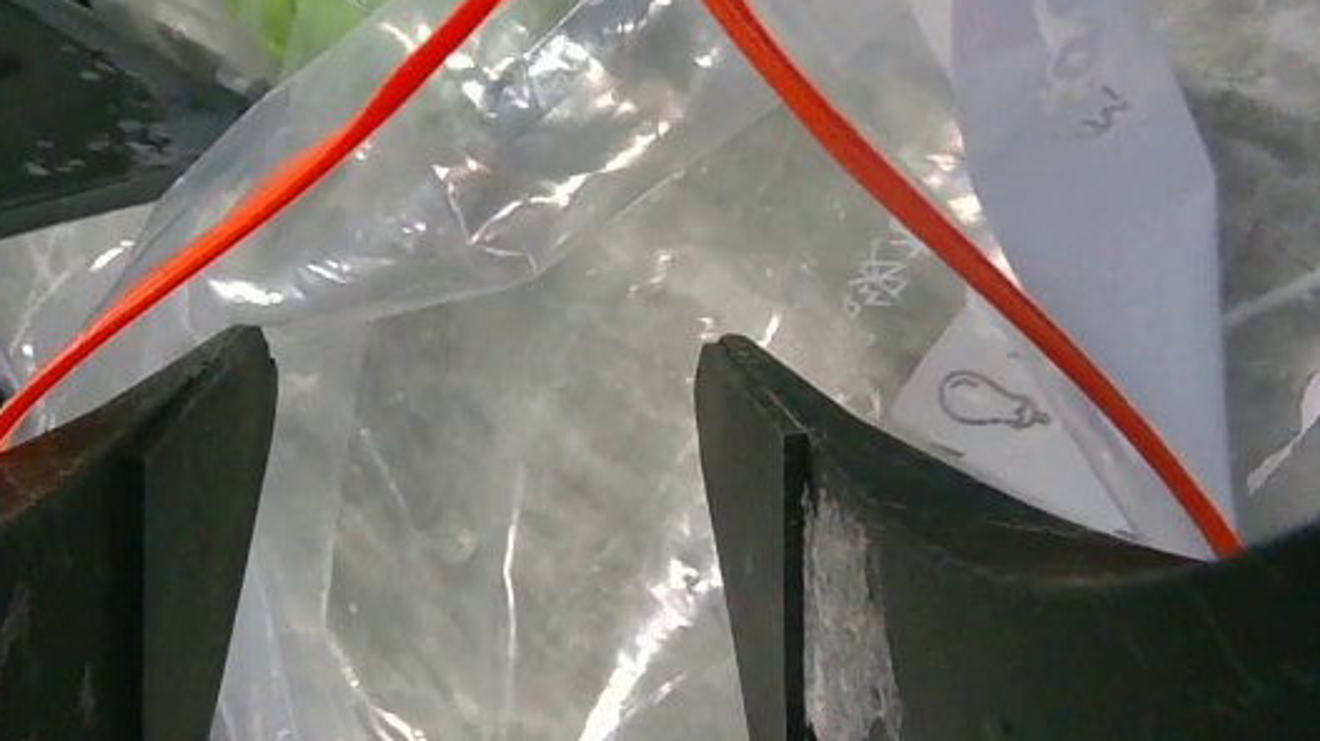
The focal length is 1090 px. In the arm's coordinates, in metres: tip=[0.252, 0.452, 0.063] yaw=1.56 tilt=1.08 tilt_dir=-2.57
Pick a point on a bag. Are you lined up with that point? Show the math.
Bag: at (549, 128)
Spot straight below the gripper: (708, 324)
Gap right in the picture ≈ -0.023 m
Gap up in the picture ≈ 0.034 m
Picture right, in the arm's axes = (cos(yaw), sin(yaw)) = (cos(1.56), sin(1.56)) = (0.011, 1.000)
Picture up, in the arm's axes = (-sin(yaw), cos(yaw)) = (-1.000, 0.011)
Move = gap right × picture right + gap up × picture up = -0.023 × (0.011, 1.000) + 0.034 × (-1.000, 0.011) = (-0.034, -0.023) m
Target = tip + move = (0.252, 0.452) + (-0.034, -0.023) = (0.218, 0.429) m
Distance to move = √((-0.034)² + (-0.023)²) = 0.041 m
Lined up (within 0.02 m)? 0.041 ≥ 0.02, so no
